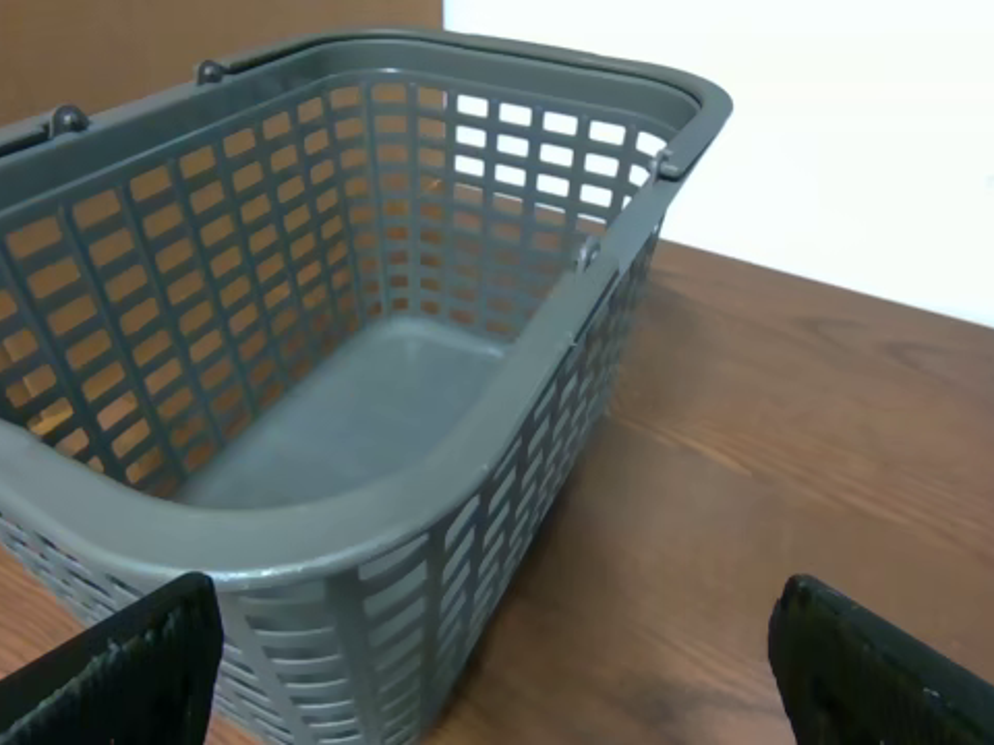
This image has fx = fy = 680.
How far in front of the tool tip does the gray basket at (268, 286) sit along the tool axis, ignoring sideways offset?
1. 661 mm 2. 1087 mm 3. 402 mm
3.
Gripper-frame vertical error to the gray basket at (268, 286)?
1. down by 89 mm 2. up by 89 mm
1.
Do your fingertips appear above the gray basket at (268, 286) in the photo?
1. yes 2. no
2.
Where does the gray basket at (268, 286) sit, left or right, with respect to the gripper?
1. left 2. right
1.
